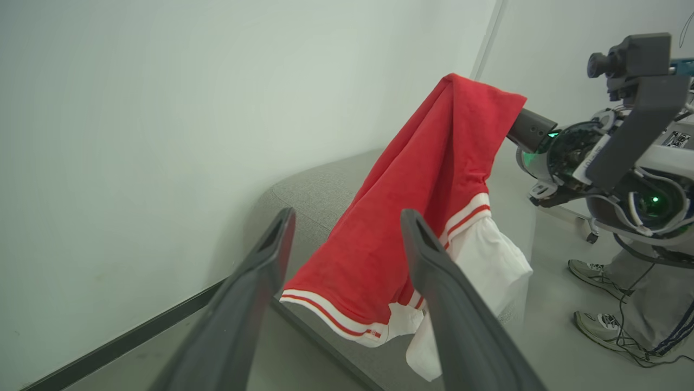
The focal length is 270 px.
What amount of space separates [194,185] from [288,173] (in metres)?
0.245

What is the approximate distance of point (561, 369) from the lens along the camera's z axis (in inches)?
28.22

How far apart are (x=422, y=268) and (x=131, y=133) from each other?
472 mm

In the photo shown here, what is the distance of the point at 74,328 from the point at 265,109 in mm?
536

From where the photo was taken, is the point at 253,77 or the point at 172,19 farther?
the point at 253,77

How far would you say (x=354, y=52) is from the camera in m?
0.670

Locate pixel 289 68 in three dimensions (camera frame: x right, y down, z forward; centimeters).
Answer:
(-13.2, -29.0, 53.9)

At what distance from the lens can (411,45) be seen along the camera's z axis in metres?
0.875

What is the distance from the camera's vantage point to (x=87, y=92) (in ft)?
1.018

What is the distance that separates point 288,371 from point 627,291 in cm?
131.3

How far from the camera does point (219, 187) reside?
54.2cm

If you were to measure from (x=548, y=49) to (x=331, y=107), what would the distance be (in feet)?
4.392

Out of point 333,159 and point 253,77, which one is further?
point 333,159

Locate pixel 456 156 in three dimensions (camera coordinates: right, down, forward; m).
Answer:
(0.090, -0.043, 0.222)

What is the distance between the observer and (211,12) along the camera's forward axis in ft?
1.247

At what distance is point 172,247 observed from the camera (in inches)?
20.29

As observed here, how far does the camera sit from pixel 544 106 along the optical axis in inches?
54.65

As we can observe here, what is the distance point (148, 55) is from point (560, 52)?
5.681ft

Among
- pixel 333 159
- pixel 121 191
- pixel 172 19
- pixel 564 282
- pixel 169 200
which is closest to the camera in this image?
pixel 172 19

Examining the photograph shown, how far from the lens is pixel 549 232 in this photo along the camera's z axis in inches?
56.76

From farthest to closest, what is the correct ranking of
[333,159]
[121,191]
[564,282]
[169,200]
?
[564,282]
[333,159]
[169,200]
[121,191]

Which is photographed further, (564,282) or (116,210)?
(564,282)

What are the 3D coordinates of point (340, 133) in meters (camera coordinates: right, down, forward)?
(-0.033, -0.222, 0.789)
